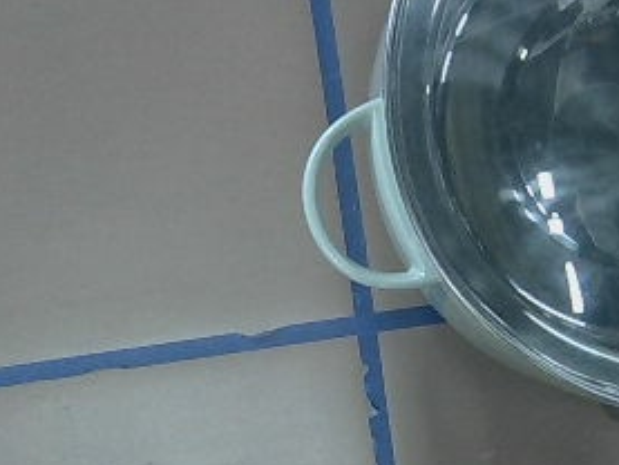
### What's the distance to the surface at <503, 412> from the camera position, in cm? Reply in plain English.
In this image, the depth of the surface at <503, 412> is roughly 50.4cm.

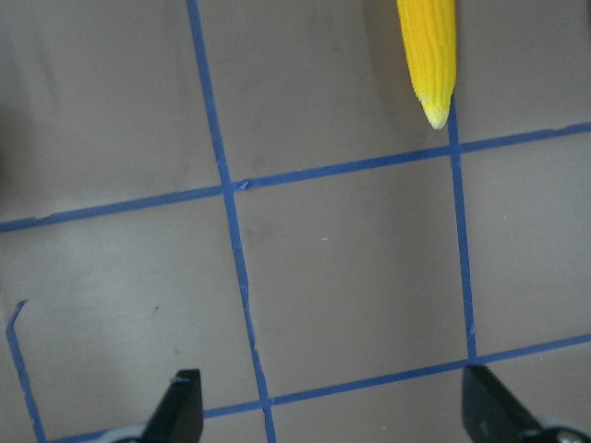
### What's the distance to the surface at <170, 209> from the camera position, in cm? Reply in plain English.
In this image, the depth of the surface at <170, 209> is roughly 43.0cm.

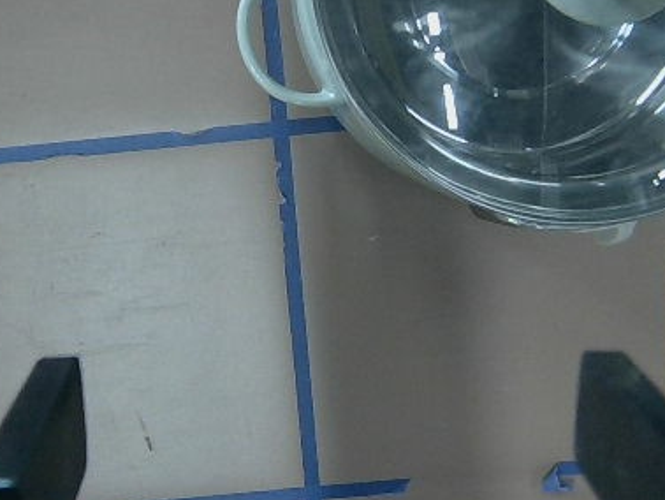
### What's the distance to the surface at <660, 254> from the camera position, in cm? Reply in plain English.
In this image, the depth of the surface at <660, 254> is roughly 52.4cm.

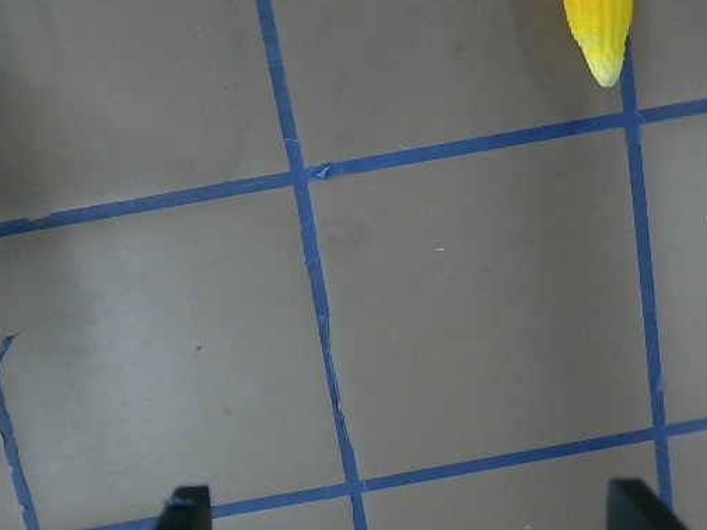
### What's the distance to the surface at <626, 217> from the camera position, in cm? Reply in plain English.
In this image, the depth of the surface at <626, 217> is roughly 46.8cm.

